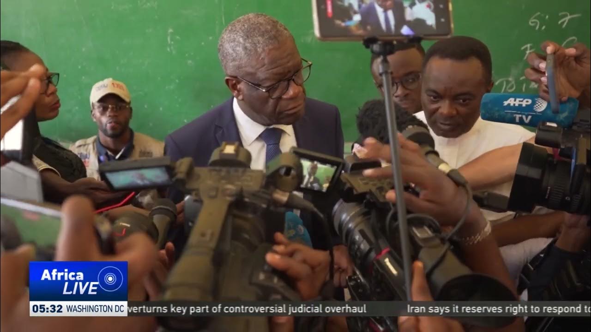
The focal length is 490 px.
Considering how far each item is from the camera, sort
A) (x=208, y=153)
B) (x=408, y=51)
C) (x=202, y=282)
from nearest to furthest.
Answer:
(x=202, y=282), (x=208, y=153), (x=408, y=51)

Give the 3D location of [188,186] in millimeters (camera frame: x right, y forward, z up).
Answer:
(-123, 561, -24)

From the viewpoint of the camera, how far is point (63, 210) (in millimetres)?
535

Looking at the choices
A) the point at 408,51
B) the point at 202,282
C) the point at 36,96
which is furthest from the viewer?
the point at 408,51

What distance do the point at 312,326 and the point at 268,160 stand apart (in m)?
0.23

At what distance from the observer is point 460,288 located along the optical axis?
1.95ft

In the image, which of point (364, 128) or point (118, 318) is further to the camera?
point (364, 128)

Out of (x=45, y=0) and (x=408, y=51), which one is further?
(x=408, y=51)

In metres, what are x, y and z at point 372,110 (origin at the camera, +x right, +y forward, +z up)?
(0.12, 0.77, 0.09)

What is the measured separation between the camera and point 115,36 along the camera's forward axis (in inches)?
28.5

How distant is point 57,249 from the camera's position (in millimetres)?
543

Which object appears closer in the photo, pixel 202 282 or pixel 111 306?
pixel 202 282

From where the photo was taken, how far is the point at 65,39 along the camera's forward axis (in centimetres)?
71

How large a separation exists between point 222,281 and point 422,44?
54 cm

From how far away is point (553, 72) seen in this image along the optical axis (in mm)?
664

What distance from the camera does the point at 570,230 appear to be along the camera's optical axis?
2.35ft

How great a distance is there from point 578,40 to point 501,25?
0.13 m

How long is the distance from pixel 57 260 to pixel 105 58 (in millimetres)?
329

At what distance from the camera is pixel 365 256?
2.07 feet

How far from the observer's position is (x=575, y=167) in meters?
0.63

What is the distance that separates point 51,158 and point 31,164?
0.09 m

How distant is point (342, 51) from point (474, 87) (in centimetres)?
23

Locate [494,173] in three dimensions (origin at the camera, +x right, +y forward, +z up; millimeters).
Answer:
(305, 750, -12)
